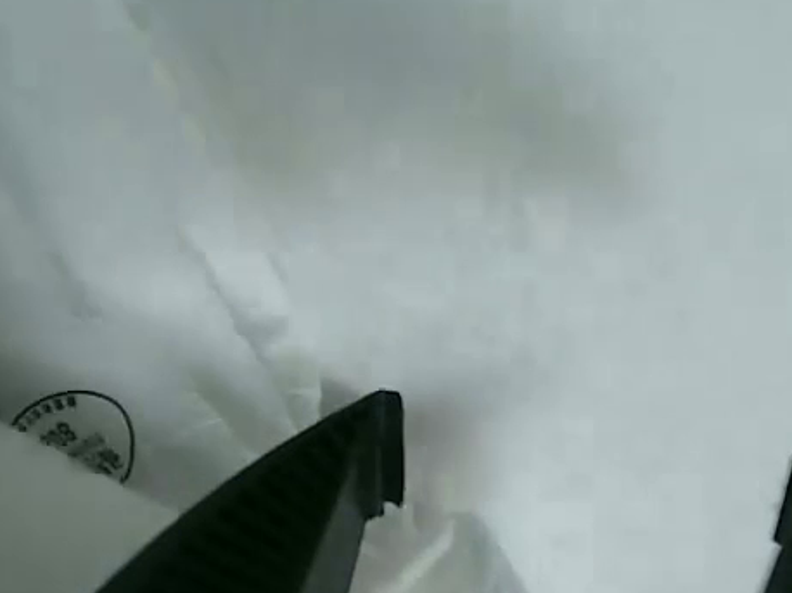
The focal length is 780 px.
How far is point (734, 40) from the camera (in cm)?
14.6
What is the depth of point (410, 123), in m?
0.153
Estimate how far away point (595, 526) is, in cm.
18.8
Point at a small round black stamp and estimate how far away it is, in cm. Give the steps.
Location: (80, 434)
Opposite edges: (39, 399), (134, 452)
Span in the image = √((134 - 39)² + (452 - 399)²) = 109 px
Real span ≈ 2.4 cm
Depth = focal length · real span / span in the image = 780 · 2.4 / 109 = 17.2 cm
